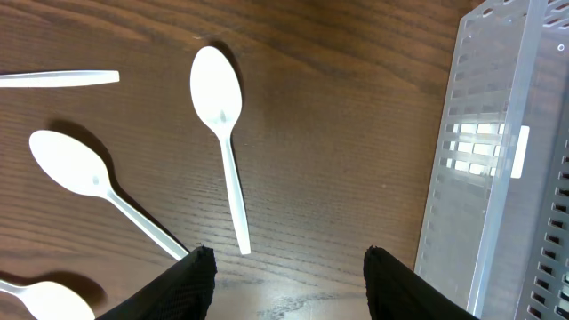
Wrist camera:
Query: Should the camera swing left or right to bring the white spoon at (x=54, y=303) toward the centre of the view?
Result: left
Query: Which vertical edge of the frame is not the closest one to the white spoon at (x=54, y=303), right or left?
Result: right
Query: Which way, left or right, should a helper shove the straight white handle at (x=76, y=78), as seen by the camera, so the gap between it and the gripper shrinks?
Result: right
